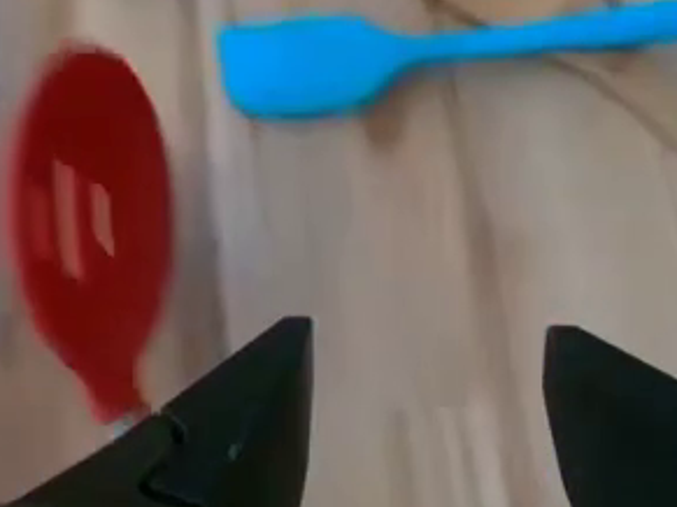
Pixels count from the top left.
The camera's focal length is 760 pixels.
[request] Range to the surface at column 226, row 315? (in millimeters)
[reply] roughly 258 millimeters
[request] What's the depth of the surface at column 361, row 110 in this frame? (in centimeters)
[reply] roughly 28.7 centimeters
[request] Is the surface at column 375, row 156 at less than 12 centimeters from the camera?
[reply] no
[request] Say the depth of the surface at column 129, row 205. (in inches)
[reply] roughly 9.7 inches
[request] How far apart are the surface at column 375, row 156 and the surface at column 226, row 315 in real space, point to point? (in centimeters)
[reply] roughly 8.1 centimeters
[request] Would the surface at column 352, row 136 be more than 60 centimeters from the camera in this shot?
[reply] no
